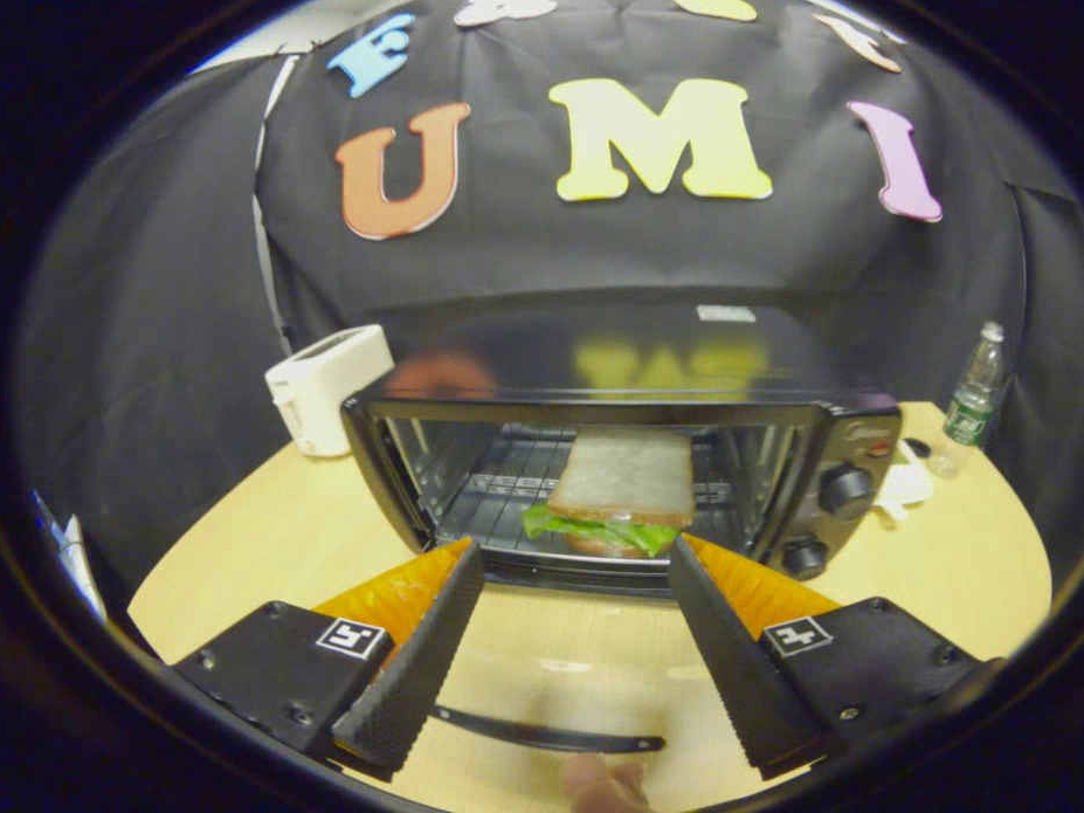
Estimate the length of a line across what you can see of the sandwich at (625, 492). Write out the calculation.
Physical size ≈ 11.5 cm
Opposite edges: (552, 492), (692, 492)
Apparent size = 692 - 552 = 140 px
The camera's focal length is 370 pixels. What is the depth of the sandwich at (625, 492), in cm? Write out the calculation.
Distance from the camera = focal length · physical size / apparent size = 370 · 11.5 / 140 = 30.4 cm
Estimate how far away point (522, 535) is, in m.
0.30
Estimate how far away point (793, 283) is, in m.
0.51
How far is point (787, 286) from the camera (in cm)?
51.4
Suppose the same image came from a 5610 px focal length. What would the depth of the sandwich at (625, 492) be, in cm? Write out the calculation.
Distance from the camera = focal length · physical size / apparent size = 5610 · 11.5 / 140 = 460.8 cm
